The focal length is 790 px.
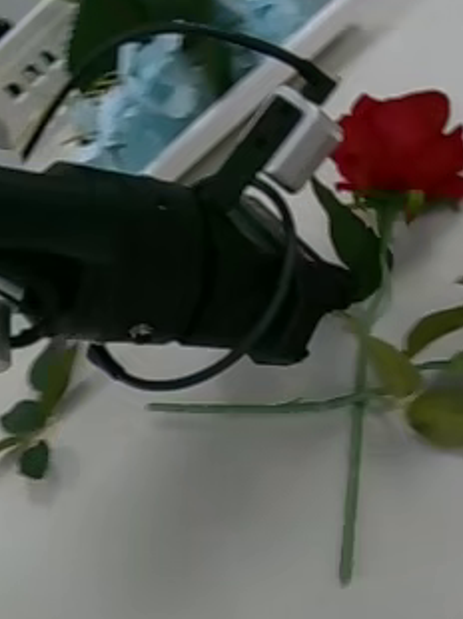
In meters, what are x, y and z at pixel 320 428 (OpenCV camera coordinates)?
(0.052, 0.071, 0.462)

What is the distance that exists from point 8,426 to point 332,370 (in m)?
0.272

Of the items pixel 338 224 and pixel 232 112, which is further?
pixel 232 112

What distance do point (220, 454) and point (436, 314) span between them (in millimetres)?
154

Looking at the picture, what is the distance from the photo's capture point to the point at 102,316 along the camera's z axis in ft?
1.242

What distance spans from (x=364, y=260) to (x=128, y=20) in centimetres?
32.4

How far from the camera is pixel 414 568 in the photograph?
37.9 centimetres

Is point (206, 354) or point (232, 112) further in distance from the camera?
point (232, 112)

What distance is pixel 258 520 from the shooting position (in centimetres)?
44.2

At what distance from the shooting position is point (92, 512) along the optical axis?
0.512 metres

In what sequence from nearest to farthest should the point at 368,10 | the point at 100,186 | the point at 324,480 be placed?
the point at 100,186 < the point at 324,480 < the point at 368,10

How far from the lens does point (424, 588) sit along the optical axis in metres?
0.370

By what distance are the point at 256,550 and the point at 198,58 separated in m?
0.430

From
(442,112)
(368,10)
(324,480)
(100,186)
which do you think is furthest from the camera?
(368,10)

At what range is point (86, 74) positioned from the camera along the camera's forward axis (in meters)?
0.672

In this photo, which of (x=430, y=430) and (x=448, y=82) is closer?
(x=430, y=430)

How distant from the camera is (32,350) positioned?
0.665m

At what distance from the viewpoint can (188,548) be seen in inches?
17.87

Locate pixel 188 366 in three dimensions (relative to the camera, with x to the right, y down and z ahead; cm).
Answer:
(-3.0, 4.1, 55.3)

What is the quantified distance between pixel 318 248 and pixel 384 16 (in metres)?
0.255

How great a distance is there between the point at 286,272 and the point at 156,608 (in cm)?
20.6

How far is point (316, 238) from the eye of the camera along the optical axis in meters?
0.569

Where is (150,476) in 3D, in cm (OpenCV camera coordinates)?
(-5.3, 11.0, 50.7)
